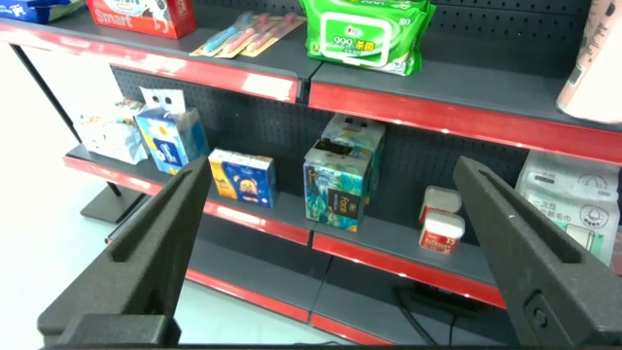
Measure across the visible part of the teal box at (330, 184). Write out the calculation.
Real span ≈ 13.3 cm
Edges: (304, 180), (364, 190)
Apparent span = √((364 − 304)² + (190 − 180)²) = 61 px
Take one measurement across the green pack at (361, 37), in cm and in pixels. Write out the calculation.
Real span ≈ 18.2 cm
Edges: (307, 37), (421, 37)
Apparent span = 421 − 307 = 114 px
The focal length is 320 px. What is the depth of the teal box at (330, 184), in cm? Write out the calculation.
Distance = focal length × real span / apparent span = 320 × 13.3 / 61 = 69.8 cm
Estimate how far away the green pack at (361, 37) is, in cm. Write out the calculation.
Distance = focal length × real span / apparent span = 320 × 18.2 / 114 = 51.1 cm
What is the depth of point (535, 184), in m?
0.715
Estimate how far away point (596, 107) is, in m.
0.401
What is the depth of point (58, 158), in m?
1.691
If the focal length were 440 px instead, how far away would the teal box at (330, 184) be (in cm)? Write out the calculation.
Distance = focal length × real span / apparent span = 440 × 13.3 / 61 = 95.9 cm
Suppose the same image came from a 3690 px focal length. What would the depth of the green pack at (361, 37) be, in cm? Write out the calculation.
Distance = focal length × real span / apparent span = 3690 × 18.2 / 114 = 589.1 cm
